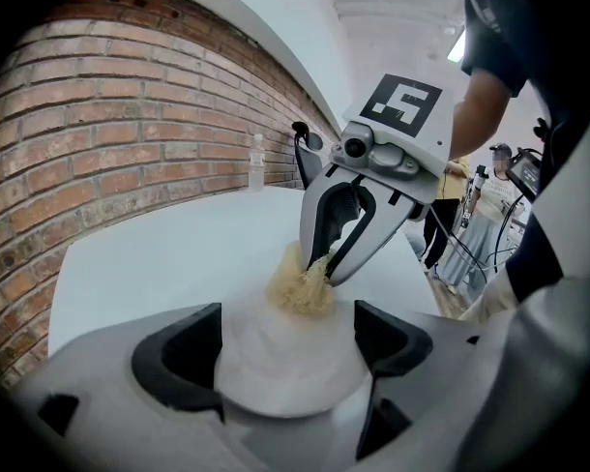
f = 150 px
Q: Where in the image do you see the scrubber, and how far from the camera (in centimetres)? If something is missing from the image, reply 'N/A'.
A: [301, 287], 12 cm
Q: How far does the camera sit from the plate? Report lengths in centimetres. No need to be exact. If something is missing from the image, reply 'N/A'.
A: 8 cm.
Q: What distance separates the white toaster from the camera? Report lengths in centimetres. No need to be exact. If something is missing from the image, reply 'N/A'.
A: N/A
